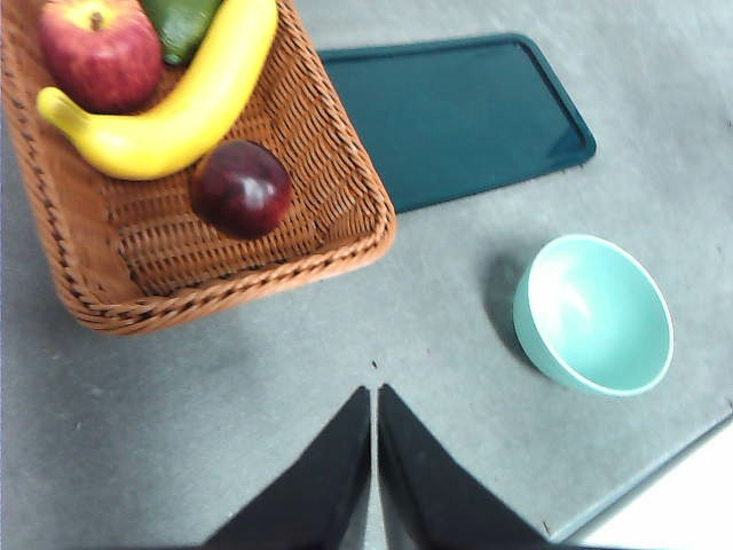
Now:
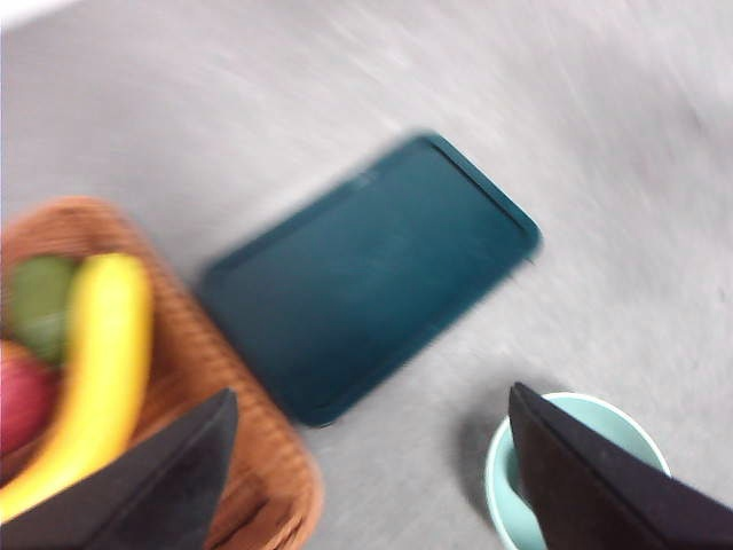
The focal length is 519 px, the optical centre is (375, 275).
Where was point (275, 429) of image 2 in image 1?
[371, 165]
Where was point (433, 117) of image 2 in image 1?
[531, 31]
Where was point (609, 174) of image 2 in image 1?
[656, 132]
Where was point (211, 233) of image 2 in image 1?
[322, 31]
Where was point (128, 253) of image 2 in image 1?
out of view
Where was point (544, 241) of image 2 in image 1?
[596, 156]
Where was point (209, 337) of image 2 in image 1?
[328, 79]
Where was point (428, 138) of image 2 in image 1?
[525, 42]
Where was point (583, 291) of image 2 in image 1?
[616, 204]
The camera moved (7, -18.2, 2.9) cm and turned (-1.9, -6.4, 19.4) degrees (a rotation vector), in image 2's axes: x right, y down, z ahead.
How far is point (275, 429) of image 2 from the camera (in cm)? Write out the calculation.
Match in image 1: (371, 165)
Lens distortion: small
Without the rotation = (371, 165) rotated by (1.9, 6.4, -19.4) degrees = (389, 145)
Parallax in y = 145 - 429 = -284 px
Pixels from centre = 145 - 275 = -130 px
Depth = (focal length * move down - pixels from centre * move ahead) / parallax = (519 * (-18.2) - (-130) * 2.9) / (-284) = (-9445.8 - (-377)) / (-284) = -9068.8 / (-284) = 31.9 cm
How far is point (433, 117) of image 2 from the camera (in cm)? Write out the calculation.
Match in image 1: (531, 31)
Lens distortion: small
Without the rotation = (531, 31) rotated by (1.9, 6.4, -19.4) degrees = (500, -48)
Parallax in y = -48 - 117 = -165 px
Pixels from centre = -48 - 275 = -323 px
Depth = (focal length * move down - pixels from centre * move ahead) / parallax = (519 * (-18.2) - (-323) * 2.9) / (-165) = (-9445.8 - (-936.7)) / (-165) = -8509.1 / (-165) = 51.6 cm
